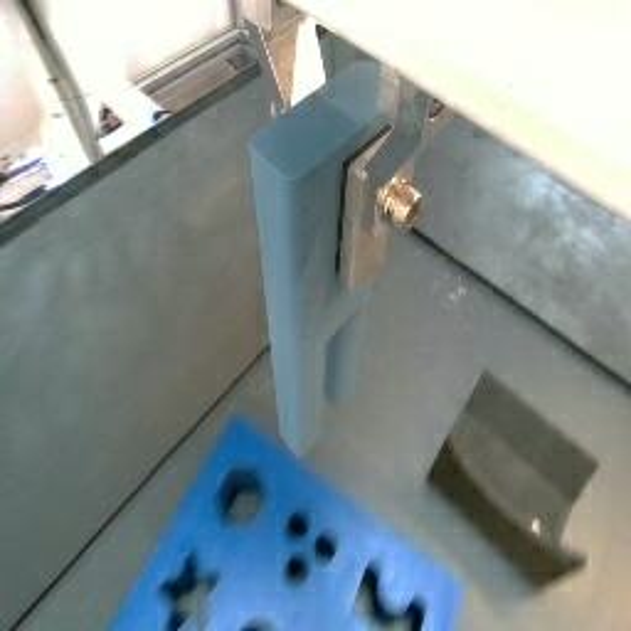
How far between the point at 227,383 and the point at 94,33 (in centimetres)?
35.4

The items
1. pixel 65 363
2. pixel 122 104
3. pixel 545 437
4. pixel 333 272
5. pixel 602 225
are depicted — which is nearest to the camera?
pixel 333 272

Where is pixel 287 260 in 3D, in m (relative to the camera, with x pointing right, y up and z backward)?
(-0.007, 0.015, -0.132)

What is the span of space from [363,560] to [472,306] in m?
0.30

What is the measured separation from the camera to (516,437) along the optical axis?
40.0 centimetres

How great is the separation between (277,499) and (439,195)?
0.39 m

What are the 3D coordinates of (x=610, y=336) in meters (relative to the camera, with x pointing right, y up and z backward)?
(0.353, -0.016, -0.447)

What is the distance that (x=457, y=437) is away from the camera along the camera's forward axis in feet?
1.35

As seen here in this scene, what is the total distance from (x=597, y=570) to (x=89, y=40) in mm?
685

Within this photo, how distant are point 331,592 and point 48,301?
310 mm

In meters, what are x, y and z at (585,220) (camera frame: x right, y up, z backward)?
(0.334, 0.088, -0.461)

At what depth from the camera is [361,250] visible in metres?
0.14

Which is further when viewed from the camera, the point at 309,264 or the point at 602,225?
the point at 602,225

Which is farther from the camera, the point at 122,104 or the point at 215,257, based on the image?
the point at 122,104

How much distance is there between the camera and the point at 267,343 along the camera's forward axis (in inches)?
18.29

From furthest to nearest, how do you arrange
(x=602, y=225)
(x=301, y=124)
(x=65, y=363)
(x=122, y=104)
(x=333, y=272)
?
1. (x=122, y=104)
2. (x=602, y=225)
3. (x=65, y=363)
4. (x=333, y=272)
5. (x=301, y=124)

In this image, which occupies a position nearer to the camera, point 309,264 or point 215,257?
point 309,264

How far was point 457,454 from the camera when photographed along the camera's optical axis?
0.34 meters

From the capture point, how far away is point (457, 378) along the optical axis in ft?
1.48

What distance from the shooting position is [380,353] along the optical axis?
1.542 ft

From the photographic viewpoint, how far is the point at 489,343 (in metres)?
0.48

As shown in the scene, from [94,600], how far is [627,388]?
1.926ft

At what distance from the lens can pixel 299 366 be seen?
0.567ft
